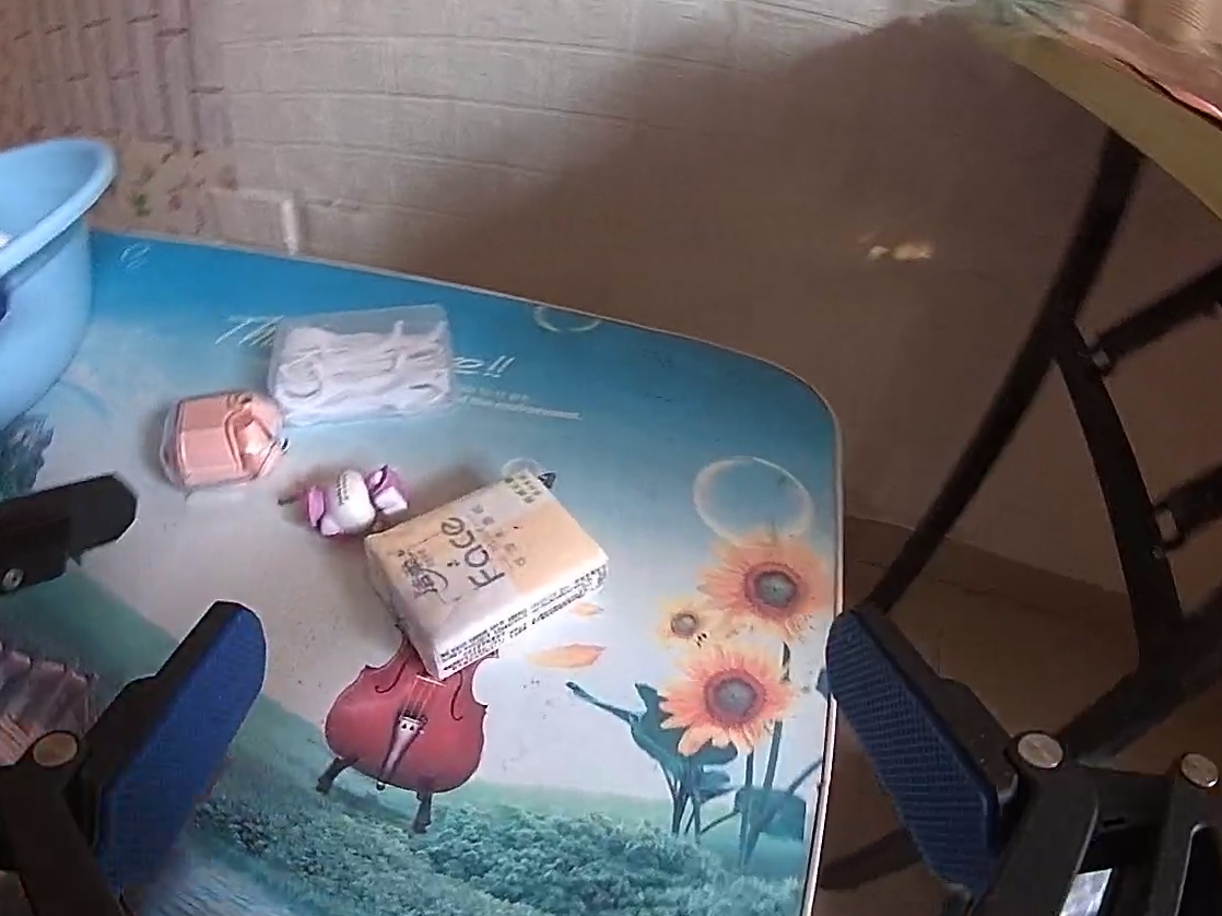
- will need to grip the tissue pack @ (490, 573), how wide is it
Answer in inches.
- 2.5 inches.
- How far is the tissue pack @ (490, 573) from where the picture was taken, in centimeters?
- 19.6 centimeters.
